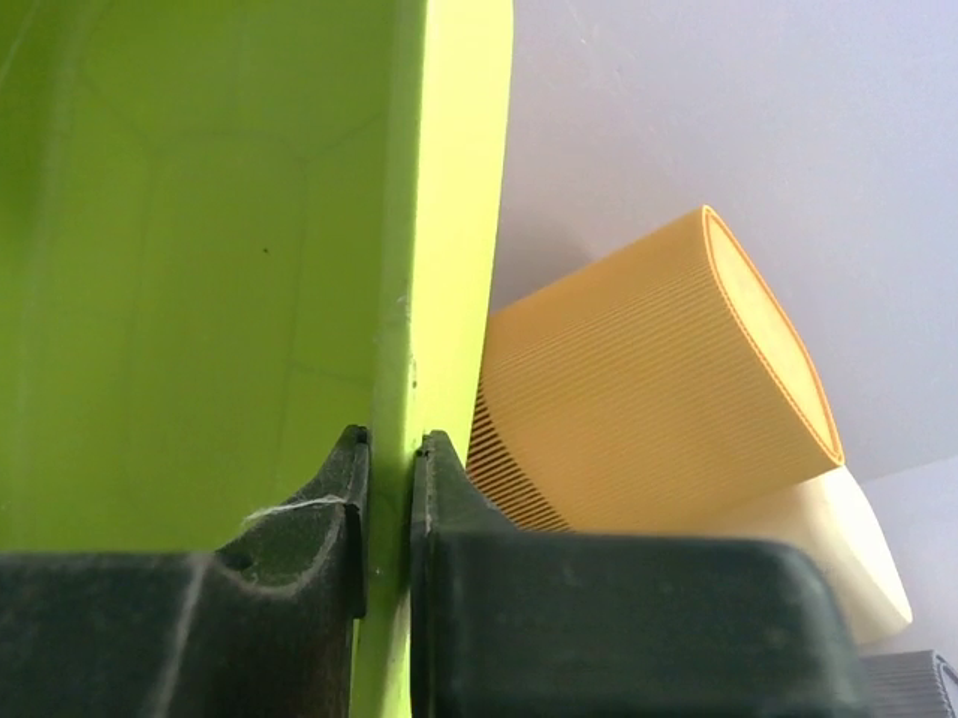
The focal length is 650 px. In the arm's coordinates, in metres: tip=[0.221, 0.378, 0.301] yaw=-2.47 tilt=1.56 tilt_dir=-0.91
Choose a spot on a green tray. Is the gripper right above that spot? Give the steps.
Green tray: at (157, 198)
Where the gripper would land: (396, 442)
Error right in the picture ≈ -0.051 m
Error up in the picture ≈ 0.135 m
Picture right, in the arm's axes = (cos(yaw), sin(yaw)) = (cos(-2.47), sin(-2.47)) = (-0.783, -0.622)
Picture up, in the arm's axes = (-sin(yaw), cos(yaw)) = (0.622, -0.783)
Move = error right * picture right + error up * picture up = -0.051 * (-0.783, -0.622) + 0.135 * (0.622, -0.783) = (0.124, -0.074) m
Target = tip + move = (0.221, 0.378) + (0.124, -0.074) = (0.345, 0.304) m
Distance to move = sqrt(0.124^2 + (-0.074)^2) = 0.144 m
Lined up (within 0.02 m)? 0.144 >= 0.02, so no
